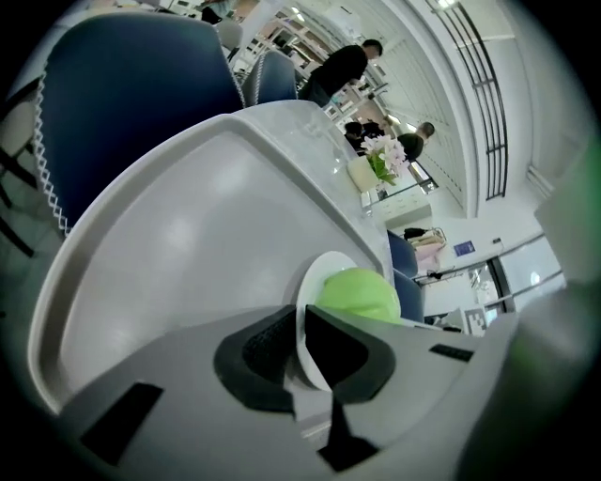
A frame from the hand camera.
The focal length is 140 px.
Q: What's the z-distance of the tray at pixel (187,235) from the camera? Roughly is fine. Answer in a sentence.
A: From the viewpoint of this photo, the tray at pixel (187,235) is 3in away.
Q: Find the real distance, not the image one, between the tray at pixel (187,235) and the point at (388,222). Roughly is fine. Answer in a sentence.
A: Measured in 3D, the distance from the tray at pixel (187,235) to the point at (388,222) is 172in.
Q: Tell me the distance between the camera and the point at (248,194). Roughly is fine. Answer in a sentence.
A: The picture puts the point at (248,194) at a depth of 5in.
Q: Where along the depth axis is the point at (251,248), counting from the camera? Roughly is fine. Answer in a sentence.
A: The picture puts the point at (251,248) at a depth of 4in.
Q: Of the two, the point at (388,222) and the point at (223,211), which is closest to the camera? Answer in a sentence.
A: Between the point at (388,222) and the point at (223,211), the one that comes first in depth is the point at (223,211).
Q: From this vantage point, how far off is the point at (408,194)? Roughly is fine. Answer in a sentence.
A: The picture puts the point at (408,194) at a depth of 134in.
Q: which is nearer, the point at (304,237) or the point at (422,317)
Answer in a sentence.
A: Comparing the point at (304,237) and the point at (422,317), the smaller distance from the camera belongs to the point at (304,237).
Q: In the actual world, the point at (422,317) is how far from the point at (251,248)? Roughly is fine. Answer in a sentence.
A: The segment joining the point at (422,317) and the point at (251,248) has a length of 26in.
